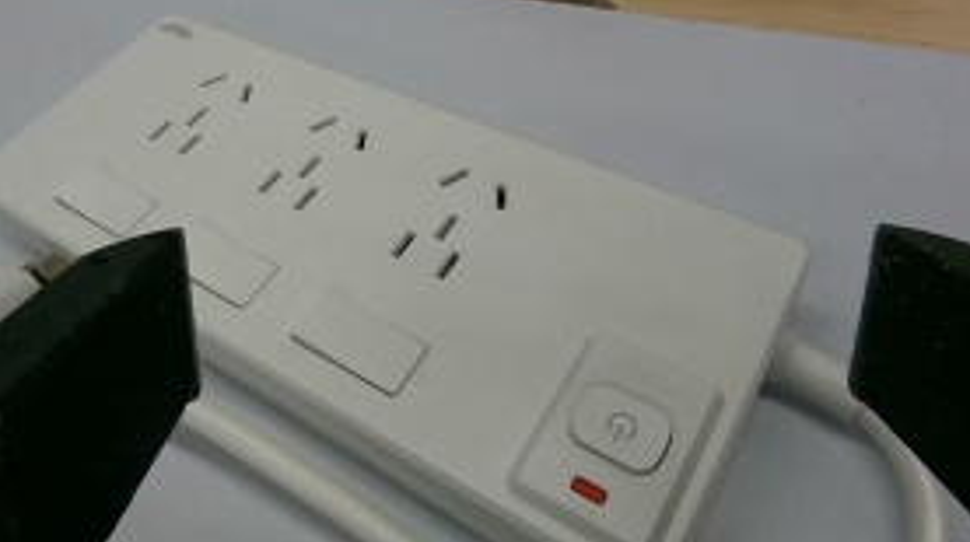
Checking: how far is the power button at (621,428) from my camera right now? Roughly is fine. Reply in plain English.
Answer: The distance between the lens and the power button at (621,428) is 14 centimeters.
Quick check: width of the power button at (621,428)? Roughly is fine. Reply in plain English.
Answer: In reality, the power button at (621,428) is 2 centimeters wide.
